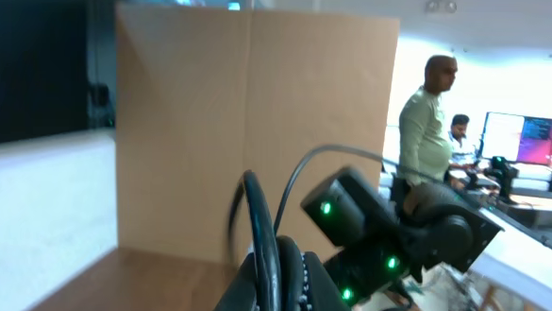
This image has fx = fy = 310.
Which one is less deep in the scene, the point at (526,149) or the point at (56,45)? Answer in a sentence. From the camera's viewpoint, the closer of the point at (526,149) and the point at (56,45) is the point at (56,45).
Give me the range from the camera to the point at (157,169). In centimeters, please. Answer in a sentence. Relative to the camera, the point at (157,169) sits at a depth of 98.0cm.
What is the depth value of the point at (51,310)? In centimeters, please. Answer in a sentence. As far as I can tell, the point at (51,310) is 72.8cm from the camera.
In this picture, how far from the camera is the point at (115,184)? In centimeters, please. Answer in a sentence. In this image, the depth of the point at (115,184) is roughly 100.8cm.
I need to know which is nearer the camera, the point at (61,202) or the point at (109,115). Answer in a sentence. Weighing the point at (61,202) against the point at (109,115) for camera distance, the nearer is the point at (61,202).
